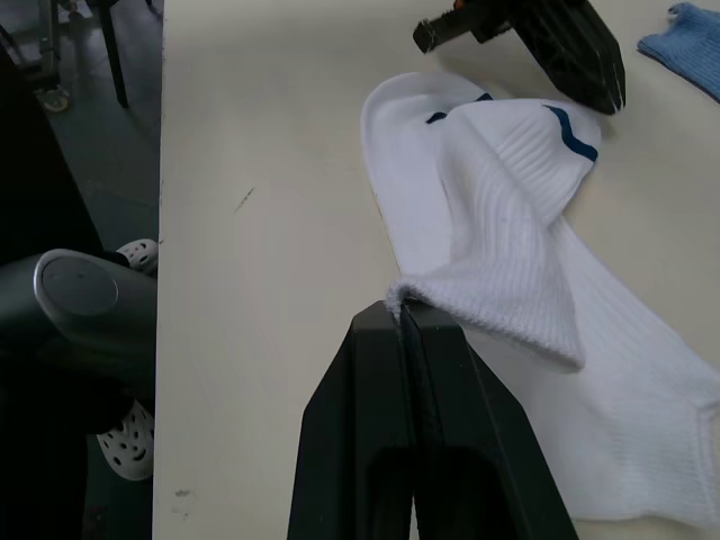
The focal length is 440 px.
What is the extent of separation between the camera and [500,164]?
0.188m

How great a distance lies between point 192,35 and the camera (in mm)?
302

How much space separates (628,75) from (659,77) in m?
0.018

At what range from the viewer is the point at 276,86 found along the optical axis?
26.3 centimetres

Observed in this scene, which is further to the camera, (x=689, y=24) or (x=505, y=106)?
(x=689, y=24)

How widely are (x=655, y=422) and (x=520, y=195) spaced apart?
0.093 metres

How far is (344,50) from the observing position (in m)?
0.279

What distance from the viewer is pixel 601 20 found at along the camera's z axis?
211 mm

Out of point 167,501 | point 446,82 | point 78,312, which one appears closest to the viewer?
point 167,501

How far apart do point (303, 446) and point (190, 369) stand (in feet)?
0.394

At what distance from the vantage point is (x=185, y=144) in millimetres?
239

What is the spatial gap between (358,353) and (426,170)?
0.154 m

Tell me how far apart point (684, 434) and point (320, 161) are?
18.7 centimetres

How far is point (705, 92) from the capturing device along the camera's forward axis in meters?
0.240

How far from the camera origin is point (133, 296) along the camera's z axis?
36.7cm

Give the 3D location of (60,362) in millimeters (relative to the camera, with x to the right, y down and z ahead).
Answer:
(-221, 69, 323)

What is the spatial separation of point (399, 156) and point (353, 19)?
0.472 ft

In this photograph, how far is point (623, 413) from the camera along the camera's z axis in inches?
5.73

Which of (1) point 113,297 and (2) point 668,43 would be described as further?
(1) point 113,297

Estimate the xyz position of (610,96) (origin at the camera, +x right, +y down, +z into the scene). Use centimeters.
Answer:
(12.4, -8.6, 21.4)

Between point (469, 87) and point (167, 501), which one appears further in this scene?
point (469, 87)

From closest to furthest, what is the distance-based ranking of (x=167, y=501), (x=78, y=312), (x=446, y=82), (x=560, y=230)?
(x=167, y=501), (x=560, y=230), (x=446, y=82), (x=78, y=312)

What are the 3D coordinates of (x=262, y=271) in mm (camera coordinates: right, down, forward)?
(-41, 1, 190)
